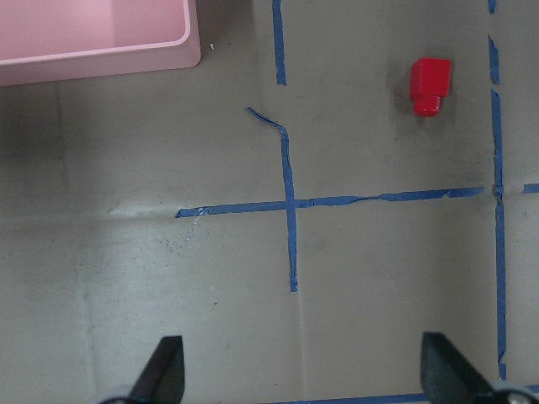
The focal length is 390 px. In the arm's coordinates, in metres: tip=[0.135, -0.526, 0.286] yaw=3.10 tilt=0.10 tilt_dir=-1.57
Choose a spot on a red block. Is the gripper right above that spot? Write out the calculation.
Red block: pixel (429, 82)
Where the gripper would land: (284, 250)
Gap right in the picture ≈ 0.154 m
Gap up in the picture ≈ 0.177 m
Picture right, in the arm's axes = (cos(yaw), sin(yaw)) = (cos(3.10), sin(3.10)) = (-0.999, 0.042)
Picture up, in the arm's axes = (-sin(yaw), cos(yaw)) = (-0.042, -0.999)
Move = gap right × picture right + gap up × picture up = 0.154 × (-0.999, 0.042) + 0.177 × (-0.042, -0.999) = (-0.161, -0.170) m
Goal = tip + move = (0.135, -0.526) + (-0.161, -0.170) = (-0.026, -0.696) m
Distance to move = √((-0.161)² + (-0.170)²) = 0.234 m
Lined up (within 0.02 m)? 0.234 ≥ 0.02, so no
